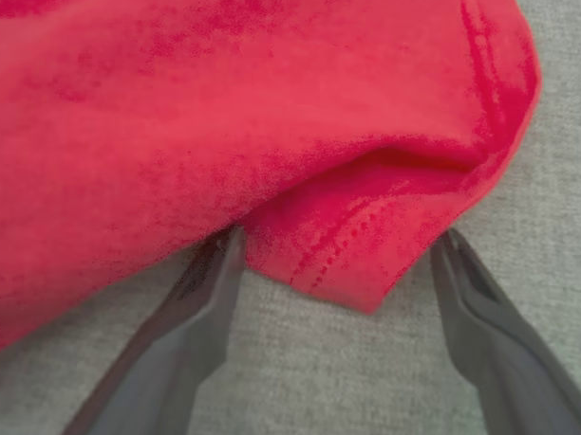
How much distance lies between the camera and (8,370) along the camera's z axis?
100 mm

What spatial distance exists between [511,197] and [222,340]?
7.7cm

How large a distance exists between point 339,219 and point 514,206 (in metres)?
0.045

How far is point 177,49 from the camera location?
0.104 metres

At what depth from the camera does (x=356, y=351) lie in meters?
0.098

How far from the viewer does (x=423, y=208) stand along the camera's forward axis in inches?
3.90

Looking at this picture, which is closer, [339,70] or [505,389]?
[505,389]

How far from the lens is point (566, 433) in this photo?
61 mm

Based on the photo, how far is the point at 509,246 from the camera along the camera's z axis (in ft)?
0.352

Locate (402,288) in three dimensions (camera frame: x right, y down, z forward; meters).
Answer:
(0.025, 0.016, 0.104)

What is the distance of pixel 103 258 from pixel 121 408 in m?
0.032

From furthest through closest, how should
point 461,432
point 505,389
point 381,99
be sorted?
point 381,99 → point 461,432 → point 505,389

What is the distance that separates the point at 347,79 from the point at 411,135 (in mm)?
24

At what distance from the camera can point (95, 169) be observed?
0.088 metres

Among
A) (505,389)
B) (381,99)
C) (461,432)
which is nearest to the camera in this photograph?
(505,389)

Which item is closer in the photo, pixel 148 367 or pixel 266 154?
pixel 148 367

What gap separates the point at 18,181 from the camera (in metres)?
0.084

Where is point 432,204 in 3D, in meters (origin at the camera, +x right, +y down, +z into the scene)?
(0.031, -0.003, 0.100)

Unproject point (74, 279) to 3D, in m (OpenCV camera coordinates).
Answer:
(-0.040, 0.011, 0.090)

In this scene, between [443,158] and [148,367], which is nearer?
[148,367]

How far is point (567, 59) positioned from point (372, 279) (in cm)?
9.9

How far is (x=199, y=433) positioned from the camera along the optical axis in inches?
3.64
